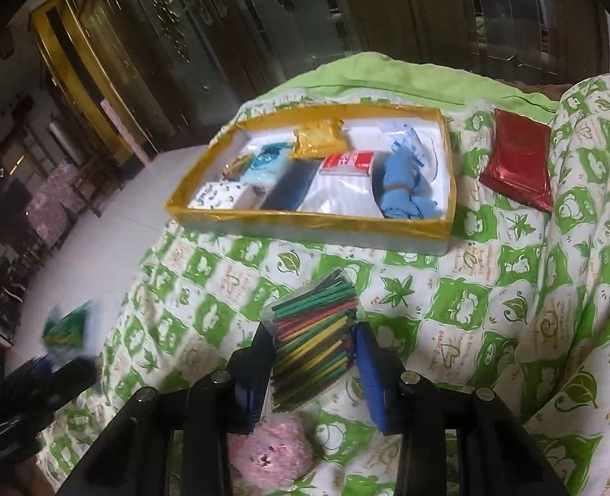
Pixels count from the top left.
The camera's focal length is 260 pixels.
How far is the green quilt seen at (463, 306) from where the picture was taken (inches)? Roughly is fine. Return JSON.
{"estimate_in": 6}
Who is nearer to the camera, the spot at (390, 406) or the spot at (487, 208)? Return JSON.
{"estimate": "spot at (390, 406)"}
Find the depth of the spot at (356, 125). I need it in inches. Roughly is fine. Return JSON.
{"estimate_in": 12}
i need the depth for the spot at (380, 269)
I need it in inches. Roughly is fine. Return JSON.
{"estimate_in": 7}
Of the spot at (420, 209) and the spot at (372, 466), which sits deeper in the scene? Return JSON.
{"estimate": "spot at (420, 209)"}
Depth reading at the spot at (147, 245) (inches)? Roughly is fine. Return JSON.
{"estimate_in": 49}
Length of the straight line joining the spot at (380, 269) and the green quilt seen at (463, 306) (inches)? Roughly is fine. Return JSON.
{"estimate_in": 3}
